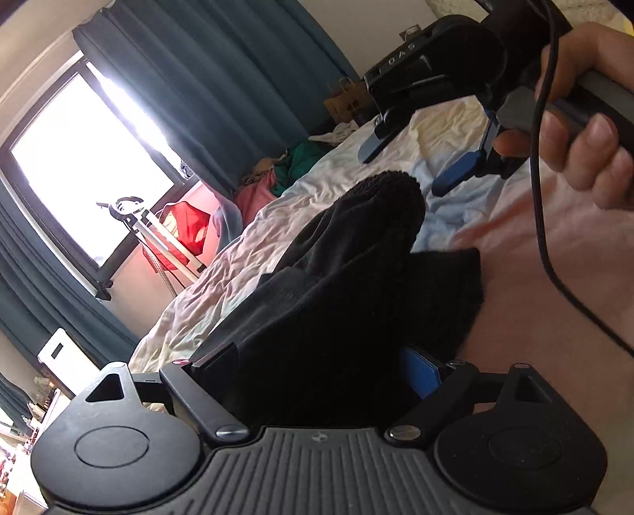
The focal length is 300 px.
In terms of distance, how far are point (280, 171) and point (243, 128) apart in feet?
1.75

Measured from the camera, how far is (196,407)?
0.234 ft

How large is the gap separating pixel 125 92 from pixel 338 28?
1506mm

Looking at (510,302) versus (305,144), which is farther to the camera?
(305,144)

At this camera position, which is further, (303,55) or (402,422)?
(303,55)

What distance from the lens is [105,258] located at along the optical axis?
5.187ft

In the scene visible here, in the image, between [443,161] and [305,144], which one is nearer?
[443,161]

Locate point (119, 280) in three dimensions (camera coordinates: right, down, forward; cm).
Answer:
(-126.0, 2.1, 154.4)

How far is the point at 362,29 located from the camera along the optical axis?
145.9cm

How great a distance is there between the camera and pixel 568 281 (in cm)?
15.7

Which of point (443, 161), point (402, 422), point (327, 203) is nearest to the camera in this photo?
point (402, 422)

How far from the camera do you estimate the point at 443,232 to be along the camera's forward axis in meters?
0.29

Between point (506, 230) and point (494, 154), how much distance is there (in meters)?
0.08

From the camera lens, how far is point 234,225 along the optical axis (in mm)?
1420

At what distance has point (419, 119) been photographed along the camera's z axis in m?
0.66

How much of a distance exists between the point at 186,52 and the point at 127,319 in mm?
1755

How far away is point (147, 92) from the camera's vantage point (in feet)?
4.09

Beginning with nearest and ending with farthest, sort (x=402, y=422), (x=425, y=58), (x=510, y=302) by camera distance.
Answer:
(x=402, y=422)
(x=425, y=58)
(x=510, y=302)

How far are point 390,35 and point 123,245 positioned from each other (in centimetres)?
216.1

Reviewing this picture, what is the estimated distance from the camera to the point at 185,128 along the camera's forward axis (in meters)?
1.37

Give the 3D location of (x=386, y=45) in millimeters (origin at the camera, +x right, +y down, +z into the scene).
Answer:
(431, -1526, 1467)

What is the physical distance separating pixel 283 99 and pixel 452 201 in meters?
1.74

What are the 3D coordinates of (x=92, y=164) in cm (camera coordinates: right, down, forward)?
(-151.2, -74.2, 141.0)
